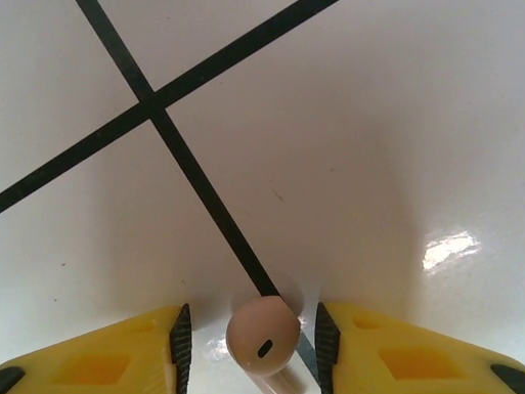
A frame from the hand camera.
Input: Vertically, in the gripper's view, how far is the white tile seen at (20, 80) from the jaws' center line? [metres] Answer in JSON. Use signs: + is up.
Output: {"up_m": 0.052}
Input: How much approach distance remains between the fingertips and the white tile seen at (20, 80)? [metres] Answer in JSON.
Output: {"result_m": 0.019}
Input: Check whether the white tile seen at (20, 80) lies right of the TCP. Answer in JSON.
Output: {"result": false}
